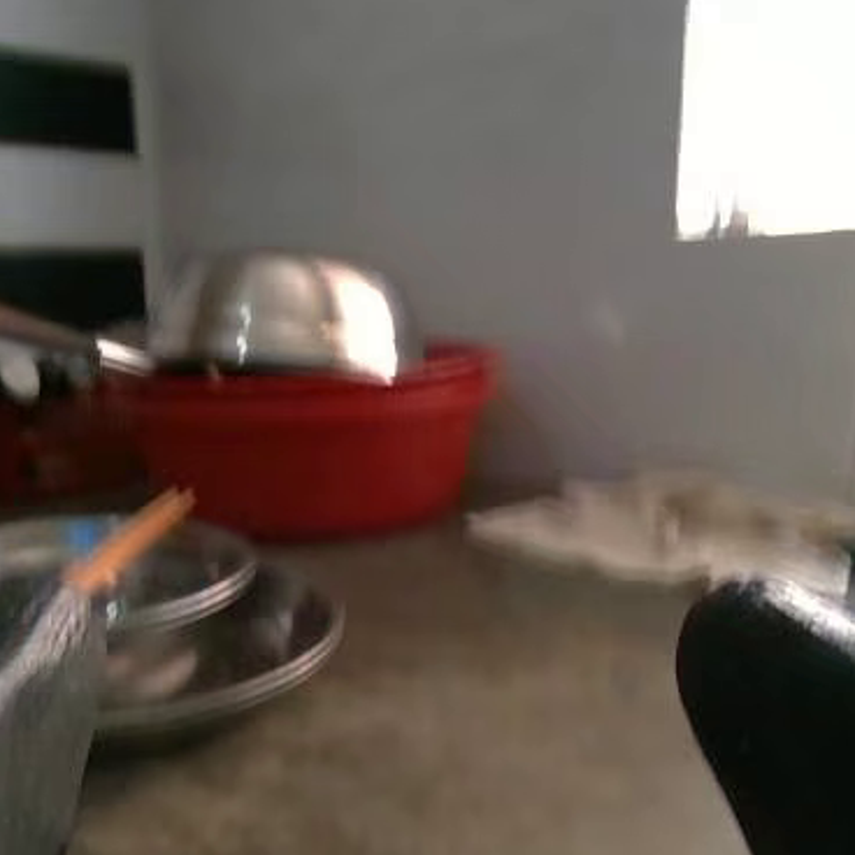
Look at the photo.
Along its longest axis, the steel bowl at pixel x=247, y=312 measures 17 centimetres.
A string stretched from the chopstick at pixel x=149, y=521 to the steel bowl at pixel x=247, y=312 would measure 23 centimetres.
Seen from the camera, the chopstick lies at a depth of 42 centimetres.
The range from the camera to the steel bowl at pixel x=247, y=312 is 60 centimetres.
